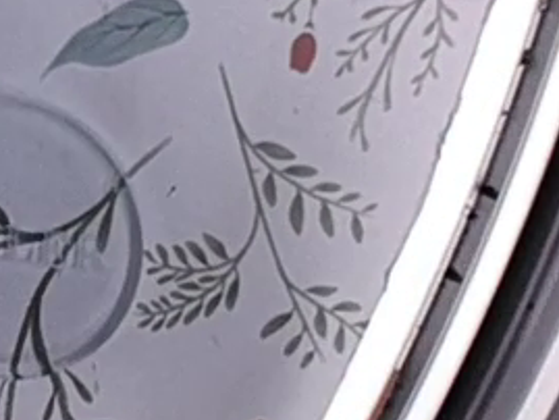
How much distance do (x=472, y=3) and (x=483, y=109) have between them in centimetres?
2.4

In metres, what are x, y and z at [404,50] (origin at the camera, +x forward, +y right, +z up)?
(0.149, 0.027, 0.034)

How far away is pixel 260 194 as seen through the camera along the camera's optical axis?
0.491ft

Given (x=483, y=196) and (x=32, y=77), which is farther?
(x=483, y=196)

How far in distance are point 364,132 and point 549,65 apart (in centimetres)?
4.9

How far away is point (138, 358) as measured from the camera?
0.500 feet

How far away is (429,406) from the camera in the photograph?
0.554ft

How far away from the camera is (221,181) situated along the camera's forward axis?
14.8 cm

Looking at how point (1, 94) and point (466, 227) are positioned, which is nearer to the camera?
point (1, 94)

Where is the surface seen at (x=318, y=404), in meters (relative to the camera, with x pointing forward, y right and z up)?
(0.161, 0.010, -0.045)

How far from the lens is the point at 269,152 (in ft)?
0.49

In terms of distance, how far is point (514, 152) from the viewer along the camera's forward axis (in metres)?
0.16

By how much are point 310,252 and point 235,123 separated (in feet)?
0.11

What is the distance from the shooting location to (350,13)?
5.72 inches

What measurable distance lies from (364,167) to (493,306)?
5.4 cm

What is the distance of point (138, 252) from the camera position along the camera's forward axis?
14.8cm

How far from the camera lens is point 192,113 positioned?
144 millimetres

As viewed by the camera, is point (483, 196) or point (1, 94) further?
point (483, 196)

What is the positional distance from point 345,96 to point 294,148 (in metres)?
0.02

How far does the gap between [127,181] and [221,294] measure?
32mm

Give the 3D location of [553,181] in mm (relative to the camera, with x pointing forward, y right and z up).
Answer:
(169, 69, 6)
